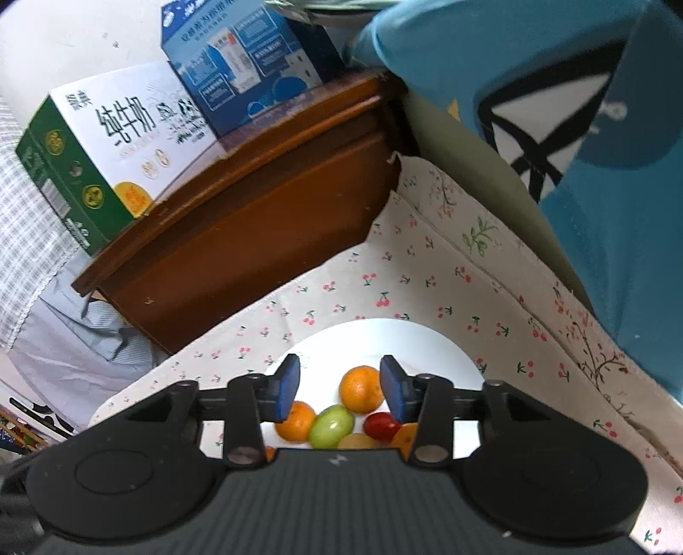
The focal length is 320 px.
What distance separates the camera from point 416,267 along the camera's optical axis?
0.291m

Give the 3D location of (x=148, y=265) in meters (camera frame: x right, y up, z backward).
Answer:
(-0.239, 0.027, -0.351)

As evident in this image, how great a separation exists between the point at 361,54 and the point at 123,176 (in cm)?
31.6

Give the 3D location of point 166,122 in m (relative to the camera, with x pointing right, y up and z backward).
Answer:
(-0.261, 0.252, -0.388)

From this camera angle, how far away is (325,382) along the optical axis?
0.251 meters

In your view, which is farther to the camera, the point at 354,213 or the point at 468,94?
the point at 354,213

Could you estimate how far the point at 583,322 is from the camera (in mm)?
118

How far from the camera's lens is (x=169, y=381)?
0.347 metres

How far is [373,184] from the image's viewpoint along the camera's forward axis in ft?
1.081

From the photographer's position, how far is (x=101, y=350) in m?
0.531

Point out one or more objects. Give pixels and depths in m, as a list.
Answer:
- orange [361,389]: 0.205 m
- plate [427,337]: 0.226 m
- green fruit [332,426]: 0.198 m

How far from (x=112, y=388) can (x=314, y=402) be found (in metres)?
0.585

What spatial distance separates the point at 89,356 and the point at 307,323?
0.532 meters

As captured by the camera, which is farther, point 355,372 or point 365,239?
point 365,239

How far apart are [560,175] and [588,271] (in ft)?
0.137

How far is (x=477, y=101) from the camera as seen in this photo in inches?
5.39

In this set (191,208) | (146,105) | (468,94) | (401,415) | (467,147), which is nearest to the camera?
(401,415)

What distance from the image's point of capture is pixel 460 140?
0.627 feet
